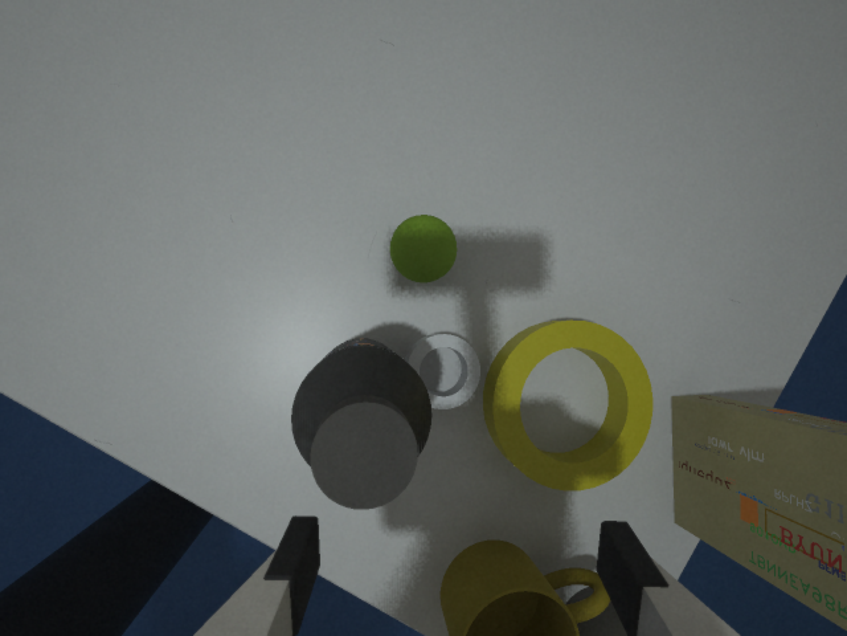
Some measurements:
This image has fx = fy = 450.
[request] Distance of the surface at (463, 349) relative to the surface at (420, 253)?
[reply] 7.0 centimeters
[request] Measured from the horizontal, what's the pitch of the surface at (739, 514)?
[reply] 90°
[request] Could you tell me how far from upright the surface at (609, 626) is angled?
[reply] 2°
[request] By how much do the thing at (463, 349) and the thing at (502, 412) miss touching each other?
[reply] 1.0 centimeters
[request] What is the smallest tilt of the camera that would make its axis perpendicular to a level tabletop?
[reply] 8°
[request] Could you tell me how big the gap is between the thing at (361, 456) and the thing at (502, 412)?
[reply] 5.7 centimeters
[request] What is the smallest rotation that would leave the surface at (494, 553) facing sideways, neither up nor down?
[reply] 1°
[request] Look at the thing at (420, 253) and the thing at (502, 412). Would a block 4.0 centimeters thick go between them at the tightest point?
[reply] Yep
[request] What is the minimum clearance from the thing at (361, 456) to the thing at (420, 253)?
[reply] 4.4 centimeters
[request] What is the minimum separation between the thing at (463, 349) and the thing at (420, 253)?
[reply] 3.4 centimeters
